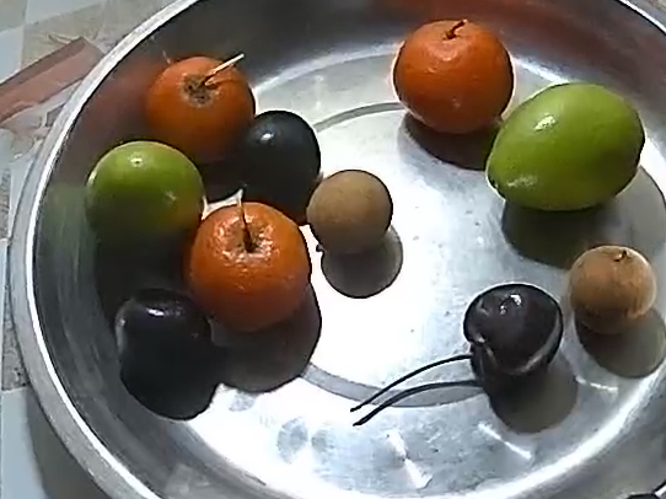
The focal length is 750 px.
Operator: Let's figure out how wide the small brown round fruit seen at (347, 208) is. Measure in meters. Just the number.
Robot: 0.025
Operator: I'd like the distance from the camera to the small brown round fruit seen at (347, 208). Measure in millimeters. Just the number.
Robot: 217
